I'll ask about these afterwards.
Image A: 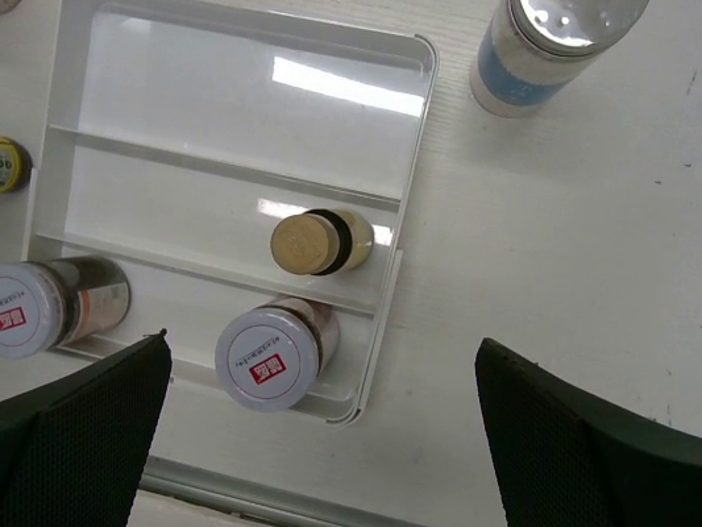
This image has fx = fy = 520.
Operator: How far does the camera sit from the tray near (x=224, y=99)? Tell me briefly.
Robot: The depth is 38.9 cm.
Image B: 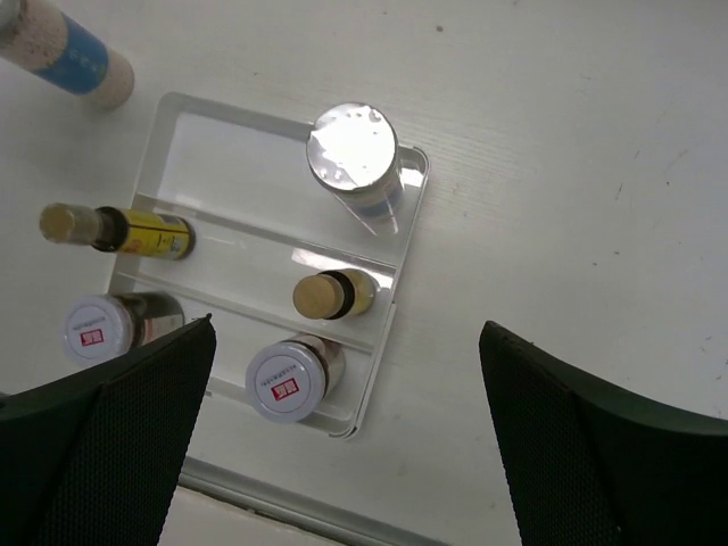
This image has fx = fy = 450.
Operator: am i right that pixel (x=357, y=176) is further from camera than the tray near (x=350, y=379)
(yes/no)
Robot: no
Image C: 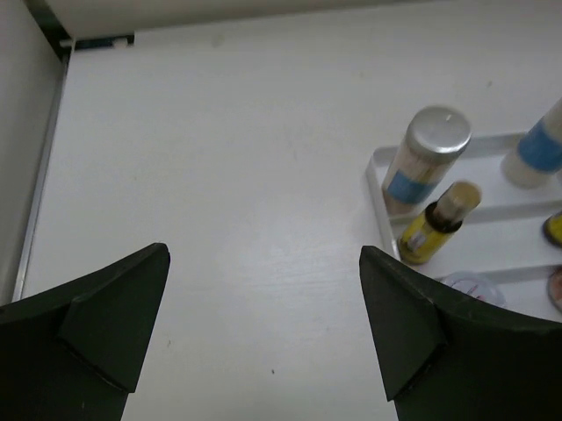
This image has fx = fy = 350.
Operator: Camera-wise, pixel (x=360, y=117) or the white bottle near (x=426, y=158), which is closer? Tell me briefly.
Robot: The nearer one is the white bottle near (x=426, y=158).
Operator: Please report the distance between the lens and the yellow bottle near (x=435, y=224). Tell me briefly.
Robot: Its depth is about 33.9 cm.
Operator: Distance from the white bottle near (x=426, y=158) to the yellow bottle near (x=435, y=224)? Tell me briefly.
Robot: 6.6 cm
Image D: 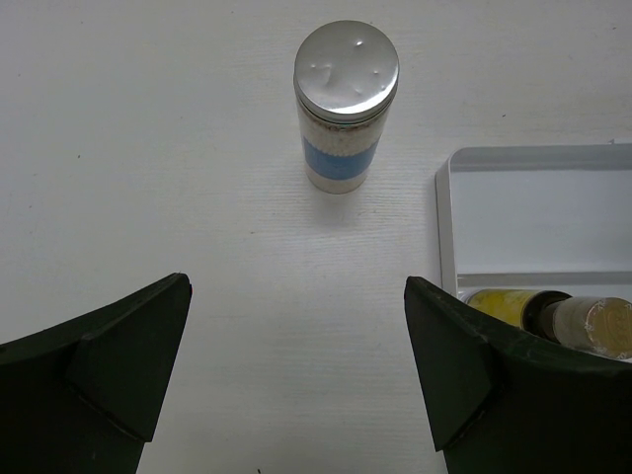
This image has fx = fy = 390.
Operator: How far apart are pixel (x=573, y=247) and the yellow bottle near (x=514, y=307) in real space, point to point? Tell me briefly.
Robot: About 13.9 cm.
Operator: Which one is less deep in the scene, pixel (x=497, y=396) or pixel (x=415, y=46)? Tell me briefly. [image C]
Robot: Pixel (x=497, y=396) is nearer the lens.
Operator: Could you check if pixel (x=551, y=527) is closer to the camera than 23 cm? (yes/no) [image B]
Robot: yes
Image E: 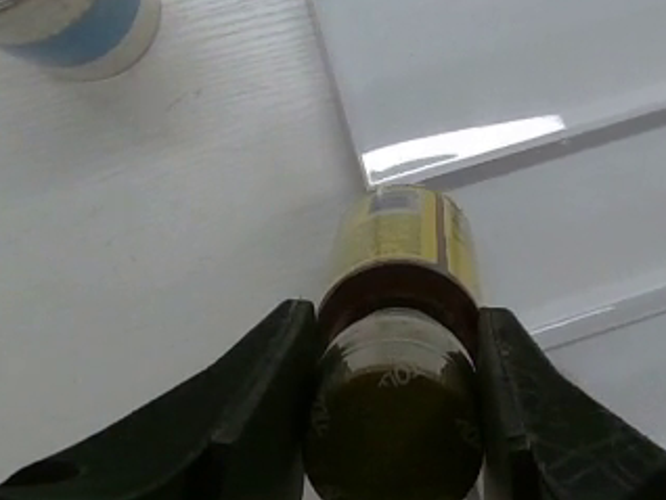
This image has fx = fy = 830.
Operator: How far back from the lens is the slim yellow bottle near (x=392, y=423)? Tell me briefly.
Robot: Around 12.2 cm.
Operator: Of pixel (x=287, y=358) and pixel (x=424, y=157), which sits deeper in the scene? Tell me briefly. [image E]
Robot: That's pixel (x=424, y=157).
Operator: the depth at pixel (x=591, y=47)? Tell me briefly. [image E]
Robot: Looks like 34.7 cm.
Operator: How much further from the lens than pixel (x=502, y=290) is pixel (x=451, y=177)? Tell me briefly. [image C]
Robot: Around 6.9 cm, I think.
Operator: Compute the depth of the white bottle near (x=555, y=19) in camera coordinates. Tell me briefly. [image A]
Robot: The white bottle near (x=555, y=19) sits about 22.8 cm away.
